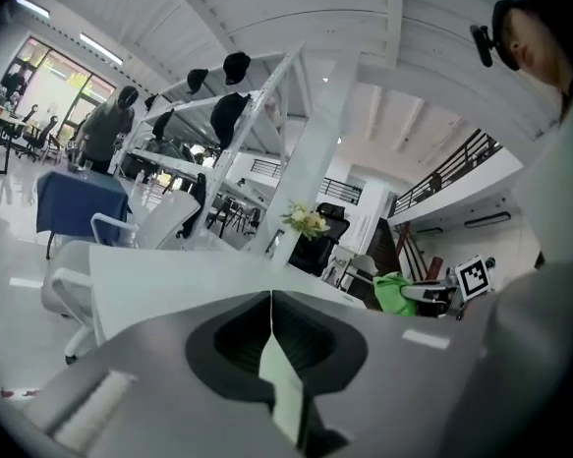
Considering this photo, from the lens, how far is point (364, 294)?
2.51 metres

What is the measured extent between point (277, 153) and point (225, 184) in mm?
688

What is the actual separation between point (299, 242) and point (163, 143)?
70.65 inches

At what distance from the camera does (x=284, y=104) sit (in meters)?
0.68

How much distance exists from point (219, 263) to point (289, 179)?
27.29 inches

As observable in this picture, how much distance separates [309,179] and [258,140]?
19.63 inches

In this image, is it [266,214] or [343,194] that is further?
[343,194]

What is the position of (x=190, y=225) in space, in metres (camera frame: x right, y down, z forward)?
(-0.375, -0.010, 0.510)

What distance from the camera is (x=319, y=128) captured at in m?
0.90

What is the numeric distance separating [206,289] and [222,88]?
1629mm

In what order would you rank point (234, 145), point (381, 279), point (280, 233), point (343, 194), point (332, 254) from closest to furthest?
point (381, 279), point (234, 145), point (280, 233), point (332, 254), point (343, 194)

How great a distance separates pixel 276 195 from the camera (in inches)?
36.41

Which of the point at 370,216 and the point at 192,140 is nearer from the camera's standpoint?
the point at 192,140

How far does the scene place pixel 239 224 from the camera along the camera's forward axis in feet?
14.33

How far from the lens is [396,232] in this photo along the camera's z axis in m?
4.96

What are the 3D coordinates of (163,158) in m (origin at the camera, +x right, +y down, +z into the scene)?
(-0.733, -0.420, 0.659)

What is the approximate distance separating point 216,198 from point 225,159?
1.06m

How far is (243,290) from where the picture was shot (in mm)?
338

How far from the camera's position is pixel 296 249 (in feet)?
5.91

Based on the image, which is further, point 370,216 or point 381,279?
point 370,216

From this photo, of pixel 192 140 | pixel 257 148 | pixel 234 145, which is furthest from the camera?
pixel 192 140

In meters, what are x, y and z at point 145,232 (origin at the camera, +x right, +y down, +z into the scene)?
(-0.636, 0.026, 0.507)

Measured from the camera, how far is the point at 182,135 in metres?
1.27
